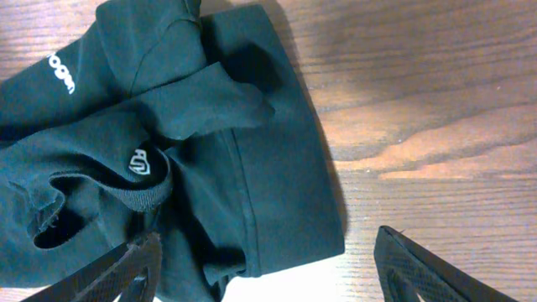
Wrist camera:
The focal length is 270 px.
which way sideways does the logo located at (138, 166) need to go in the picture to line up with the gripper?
Right

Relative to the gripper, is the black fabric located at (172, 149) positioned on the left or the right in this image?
Left

